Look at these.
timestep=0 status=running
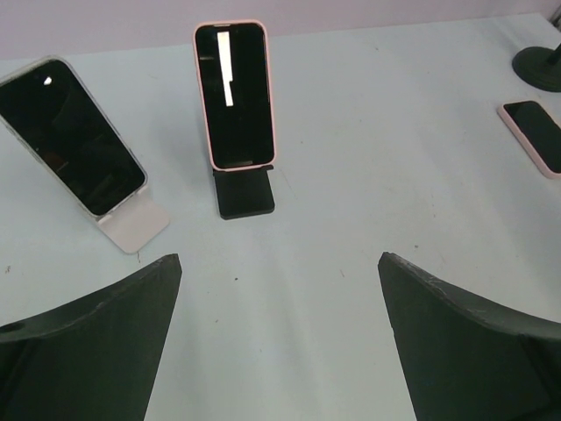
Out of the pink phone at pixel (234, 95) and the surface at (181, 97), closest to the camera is the pink phone at pixel (234, 95).
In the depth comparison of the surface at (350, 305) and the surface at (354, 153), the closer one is the surface at (350, 305).
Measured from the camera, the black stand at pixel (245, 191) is 44.5cm away.
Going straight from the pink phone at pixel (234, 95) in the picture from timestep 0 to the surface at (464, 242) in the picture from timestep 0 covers 33.5cm.
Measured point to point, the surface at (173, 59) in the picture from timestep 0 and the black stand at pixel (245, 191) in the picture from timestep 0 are 29.8cm apart.
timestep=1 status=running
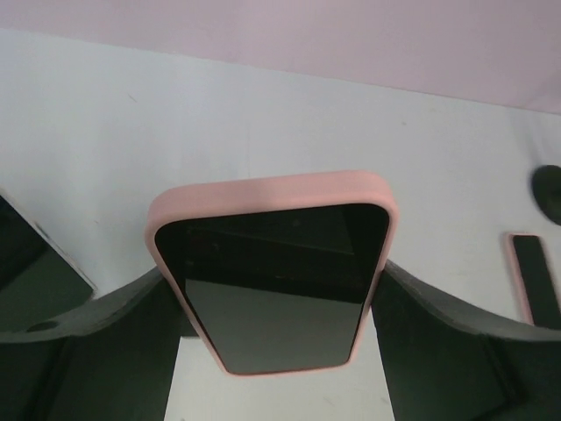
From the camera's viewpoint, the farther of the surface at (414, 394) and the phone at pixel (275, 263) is the phone at pixel (275, 263).
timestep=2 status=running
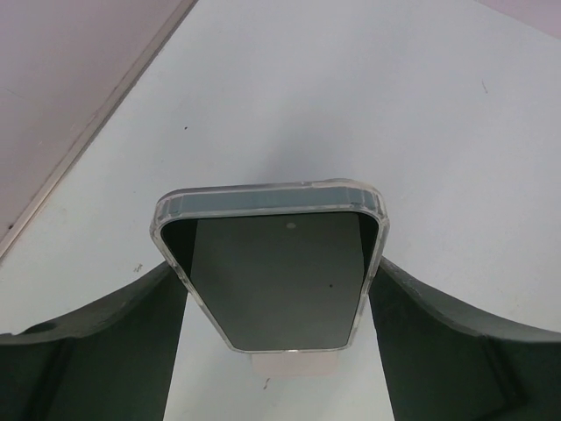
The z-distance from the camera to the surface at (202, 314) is 27.7cm.
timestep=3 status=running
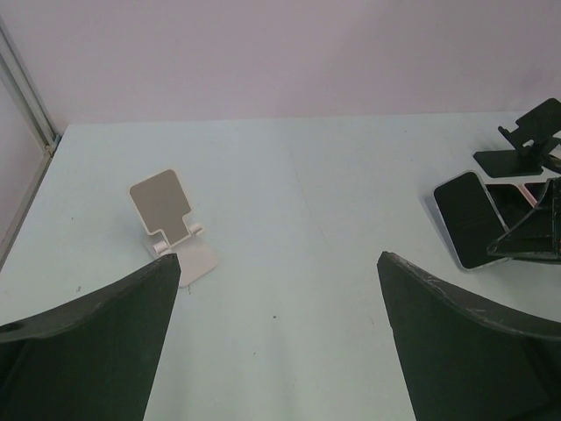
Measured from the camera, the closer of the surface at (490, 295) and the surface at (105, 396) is the surface at (105, 396).
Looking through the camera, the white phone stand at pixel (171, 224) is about 43.6cm away.
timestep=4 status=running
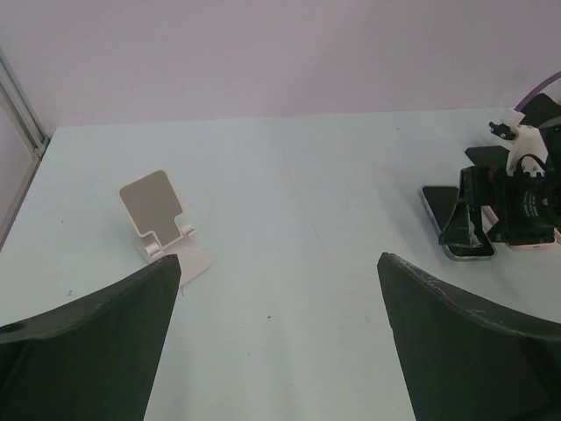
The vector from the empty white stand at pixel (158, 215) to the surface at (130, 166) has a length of 22.0cm.
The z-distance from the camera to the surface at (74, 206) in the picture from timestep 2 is 29.9cm.
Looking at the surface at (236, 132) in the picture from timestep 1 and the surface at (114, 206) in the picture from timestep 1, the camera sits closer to the surface at (114, 206) in the picture from timestep 1.
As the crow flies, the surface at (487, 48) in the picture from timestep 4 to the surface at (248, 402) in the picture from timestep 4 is 77.7cm.
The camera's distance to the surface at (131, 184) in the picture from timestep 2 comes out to 30.1cm.
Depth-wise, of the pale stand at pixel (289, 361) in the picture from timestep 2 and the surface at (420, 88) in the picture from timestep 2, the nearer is the pale stand at pixel (289, 361) in the picture from timestep 2.
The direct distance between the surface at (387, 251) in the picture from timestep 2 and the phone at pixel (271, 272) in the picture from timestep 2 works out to 18.0cm.
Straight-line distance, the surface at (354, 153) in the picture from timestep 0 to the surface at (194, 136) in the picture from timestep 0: 23.4cm.
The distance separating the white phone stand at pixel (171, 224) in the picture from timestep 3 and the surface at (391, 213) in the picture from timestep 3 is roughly 34.2cm.
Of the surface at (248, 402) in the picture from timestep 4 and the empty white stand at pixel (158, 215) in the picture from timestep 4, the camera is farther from the empty white stand at pixel (158, 215) in the picture from timestep 4.
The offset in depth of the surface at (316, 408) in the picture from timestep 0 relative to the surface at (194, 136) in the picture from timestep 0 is -16.1cm.
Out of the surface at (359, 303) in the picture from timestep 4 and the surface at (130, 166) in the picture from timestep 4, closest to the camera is the surface at (359, 303) in the picture from timestep 4.
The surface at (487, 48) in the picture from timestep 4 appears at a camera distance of 69.2cm.
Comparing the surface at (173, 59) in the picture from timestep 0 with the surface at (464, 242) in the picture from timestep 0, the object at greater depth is the surface at (173, 59) in the picture from timestep 0.
